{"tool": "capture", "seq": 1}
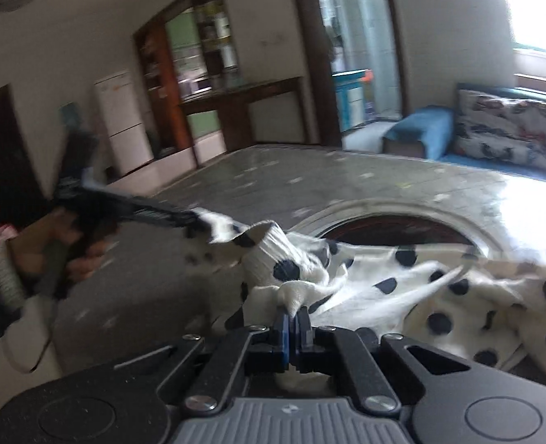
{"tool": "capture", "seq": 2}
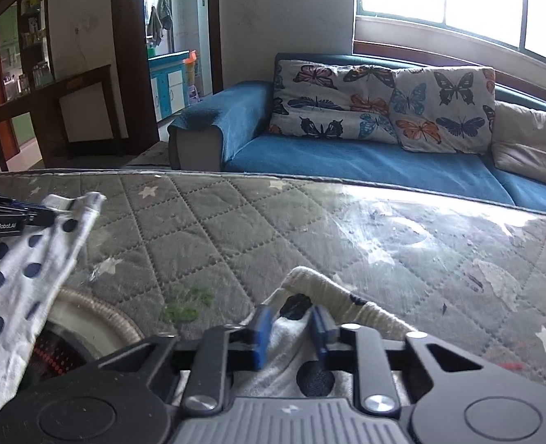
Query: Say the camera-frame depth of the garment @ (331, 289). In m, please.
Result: 0.15 m
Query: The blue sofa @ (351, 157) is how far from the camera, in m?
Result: 1.11 m
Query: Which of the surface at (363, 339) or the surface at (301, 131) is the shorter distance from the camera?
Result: The surface at (363, 339)
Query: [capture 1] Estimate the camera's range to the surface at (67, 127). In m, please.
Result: 3.25 m
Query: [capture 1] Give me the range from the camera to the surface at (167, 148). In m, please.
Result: 4.03 m
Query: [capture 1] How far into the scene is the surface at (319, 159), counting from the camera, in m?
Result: 0.66 m
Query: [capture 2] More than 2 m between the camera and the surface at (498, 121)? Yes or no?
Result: No
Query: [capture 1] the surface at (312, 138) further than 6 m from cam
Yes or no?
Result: No
